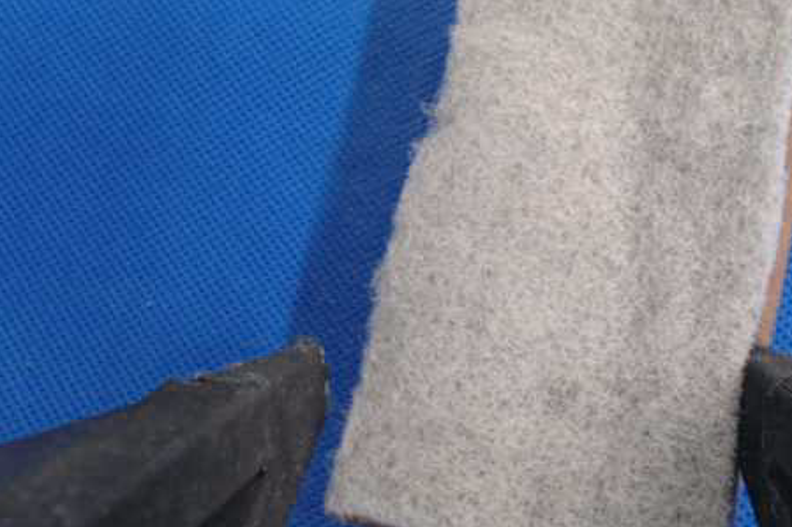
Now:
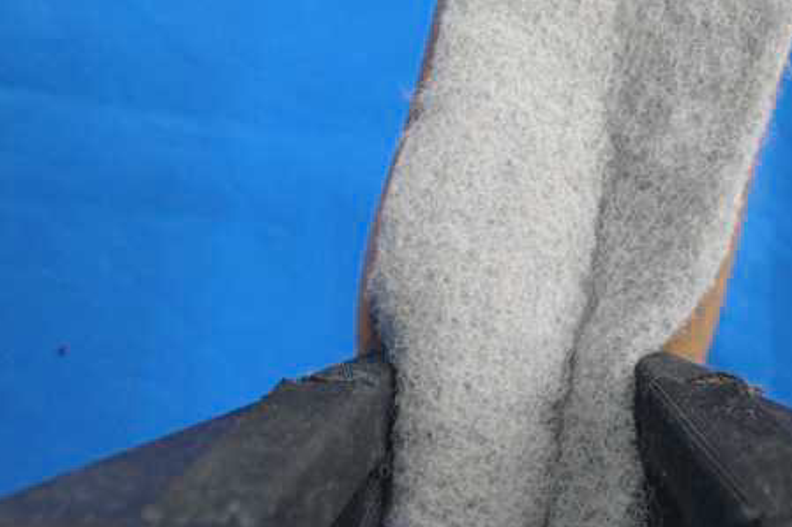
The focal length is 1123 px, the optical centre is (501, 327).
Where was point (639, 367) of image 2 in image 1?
moved
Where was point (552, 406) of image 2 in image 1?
moved
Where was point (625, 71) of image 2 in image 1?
moved
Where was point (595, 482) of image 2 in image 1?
moved
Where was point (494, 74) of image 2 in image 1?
moved
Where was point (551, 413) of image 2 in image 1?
moved
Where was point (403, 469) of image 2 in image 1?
moved
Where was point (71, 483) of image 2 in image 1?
on the gripper
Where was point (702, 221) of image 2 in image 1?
moved
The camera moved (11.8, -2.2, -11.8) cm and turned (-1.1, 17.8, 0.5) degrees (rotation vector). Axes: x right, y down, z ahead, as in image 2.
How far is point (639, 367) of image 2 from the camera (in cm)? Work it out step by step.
Same point in image 1: it moved, so can't triangulate
Estimated depth ≈ 14.6 cm
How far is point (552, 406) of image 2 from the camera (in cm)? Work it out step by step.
Same point in image 1: it moved, so can't triangulate
Estimated depth ≈ 13.7 cm
